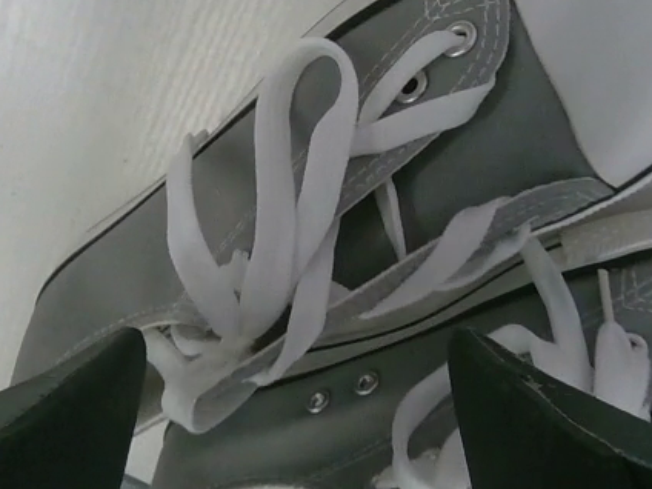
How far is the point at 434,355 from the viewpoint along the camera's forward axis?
0.19 meters

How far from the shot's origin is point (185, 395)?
154mm

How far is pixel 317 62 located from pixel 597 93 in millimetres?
70

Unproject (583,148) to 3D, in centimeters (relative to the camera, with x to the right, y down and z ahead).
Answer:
(6.3, -2.4, 15.0)

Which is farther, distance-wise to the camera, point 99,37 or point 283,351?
point 99,37

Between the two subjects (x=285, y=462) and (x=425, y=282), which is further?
(x=285, y=462)

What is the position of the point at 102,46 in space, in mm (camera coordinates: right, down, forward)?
(-75, -66, 200)

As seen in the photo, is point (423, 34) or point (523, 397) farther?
point (423, 34)

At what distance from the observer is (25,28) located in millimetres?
200

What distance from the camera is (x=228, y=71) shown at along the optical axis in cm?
20.0

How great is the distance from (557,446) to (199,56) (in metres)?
0.16

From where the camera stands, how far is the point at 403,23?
0.15 m

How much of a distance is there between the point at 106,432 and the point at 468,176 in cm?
10.1

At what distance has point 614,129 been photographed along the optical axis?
0.491 feet

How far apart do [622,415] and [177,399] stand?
10.7cm

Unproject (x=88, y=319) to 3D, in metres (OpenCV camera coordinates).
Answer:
(-0.075, 0.024, 0.188)

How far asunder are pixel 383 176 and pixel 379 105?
1.7cm

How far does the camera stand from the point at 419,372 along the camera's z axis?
19.2cm

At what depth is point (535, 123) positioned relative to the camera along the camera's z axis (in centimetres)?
14.7

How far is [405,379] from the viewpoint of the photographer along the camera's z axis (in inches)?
7.55

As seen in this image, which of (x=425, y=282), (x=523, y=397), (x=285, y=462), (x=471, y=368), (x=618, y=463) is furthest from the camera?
(x=285, y=462)

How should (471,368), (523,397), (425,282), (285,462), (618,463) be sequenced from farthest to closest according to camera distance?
(285,462), (425,282), (471,368), (523,397), (618,463)
